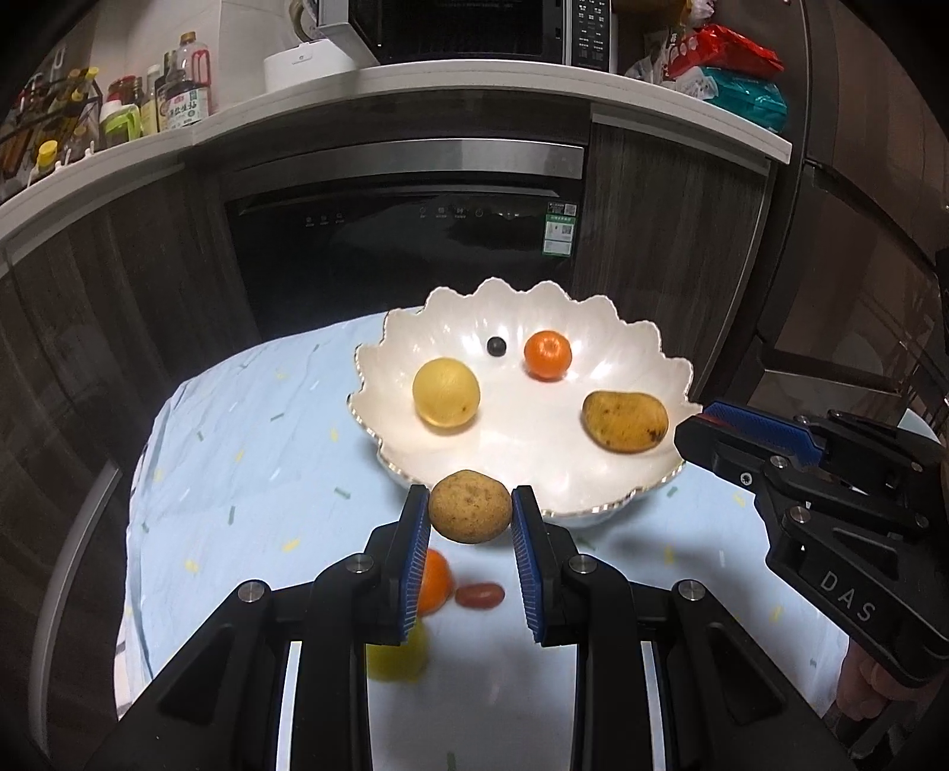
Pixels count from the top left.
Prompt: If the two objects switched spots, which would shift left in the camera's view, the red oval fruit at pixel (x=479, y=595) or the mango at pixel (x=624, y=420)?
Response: the mango

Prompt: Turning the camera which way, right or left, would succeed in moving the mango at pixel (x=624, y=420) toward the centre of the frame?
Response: right

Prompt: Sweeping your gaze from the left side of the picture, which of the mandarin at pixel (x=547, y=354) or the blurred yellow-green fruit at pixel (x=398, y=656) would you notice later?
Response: the mandarin

